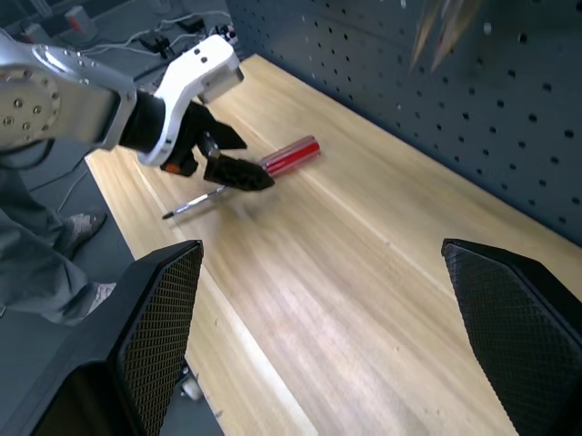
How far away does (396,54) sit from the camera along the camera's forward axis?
0.342 metres

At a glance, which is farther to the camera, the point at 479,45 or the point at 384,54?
the point at 384,54

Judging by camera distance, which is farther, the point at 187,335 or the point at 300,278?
the point at 300,278

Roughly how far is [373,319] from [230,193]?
0.203 metres

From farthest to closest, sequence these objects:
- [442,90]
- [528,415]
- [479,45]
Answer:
[442,90] > [479,45] > [528,415]

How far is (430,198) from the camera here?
1.074 ft

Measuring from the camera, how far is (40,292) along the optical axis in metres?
0.982

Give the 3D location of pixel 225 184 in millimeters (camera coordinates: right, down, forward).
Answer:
(-60, -31, 352)

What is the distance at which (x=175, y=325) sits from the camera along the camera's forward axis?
7.9 centimetres

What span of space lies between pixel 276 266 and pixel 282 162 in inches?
4.84

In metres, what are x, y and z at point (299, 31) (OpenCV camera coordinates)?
(0.016, -0.243, 0.466)

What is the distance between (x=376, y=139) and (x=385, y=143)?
1.1 centimetres

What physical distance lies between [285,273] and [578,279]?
22.8 cm

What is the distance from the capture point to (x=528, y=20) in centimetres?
22.5

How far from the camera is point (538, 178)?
299mm

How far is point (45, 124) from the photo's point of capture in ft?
0.788

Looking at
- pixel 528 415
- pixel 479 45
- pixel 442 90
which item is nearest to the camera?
pixel 528 415

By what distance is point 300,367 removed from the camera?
10.70 inches

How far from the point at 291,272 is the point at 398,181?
0.451 ft

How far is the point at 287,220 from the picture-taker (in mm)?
355

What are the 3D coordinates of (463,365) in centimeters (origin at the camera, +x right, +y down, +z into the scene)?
(12.3, 10.5, 24.7)

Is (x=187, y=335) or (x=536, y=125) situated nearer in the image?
(x=187, y=335)

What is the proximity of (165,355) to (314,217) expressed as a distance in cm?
28.1
